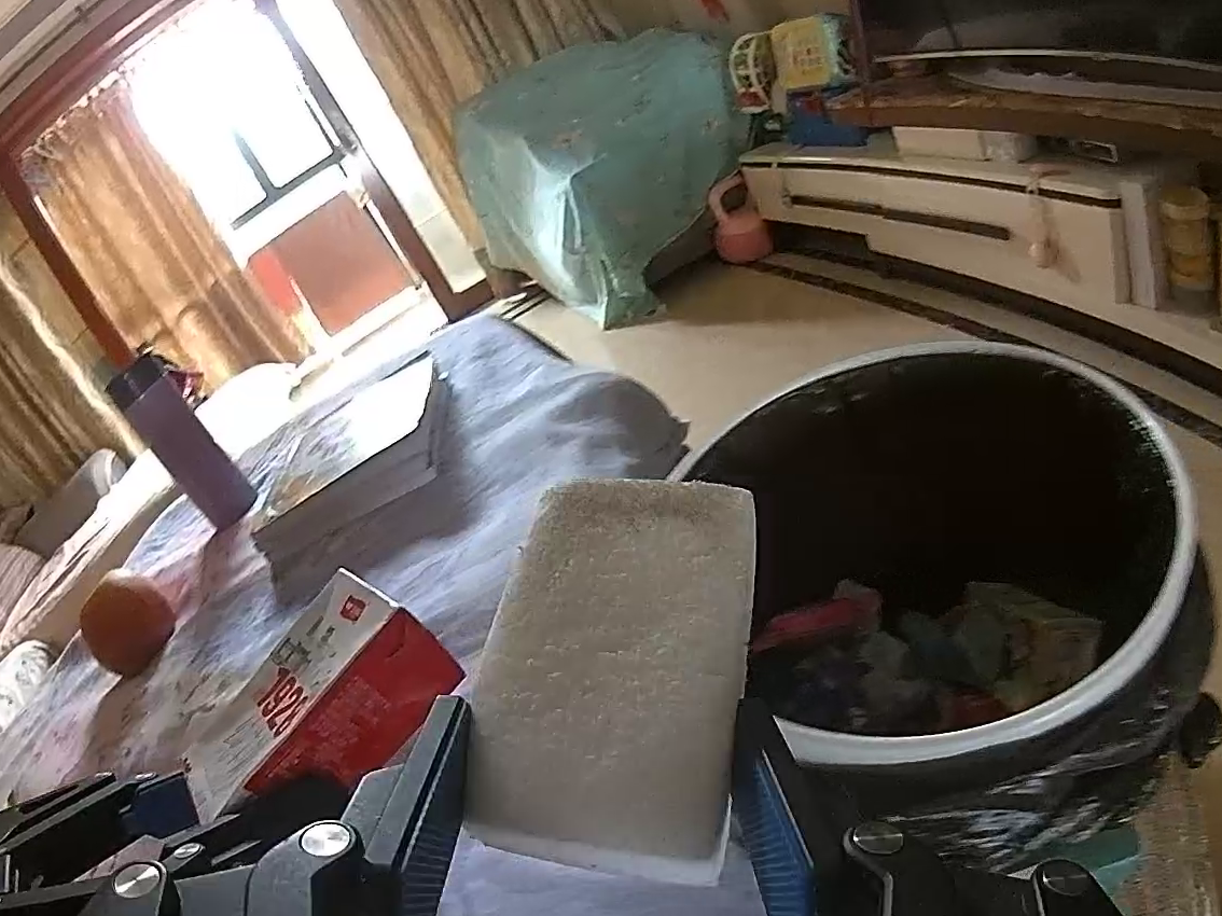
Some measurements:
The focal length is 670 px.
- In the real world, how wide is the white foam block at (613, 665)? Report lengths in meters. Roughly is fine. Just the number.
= 0.05
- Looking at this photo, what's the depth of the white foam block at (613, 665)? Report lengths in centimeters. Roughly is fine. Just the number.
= 11
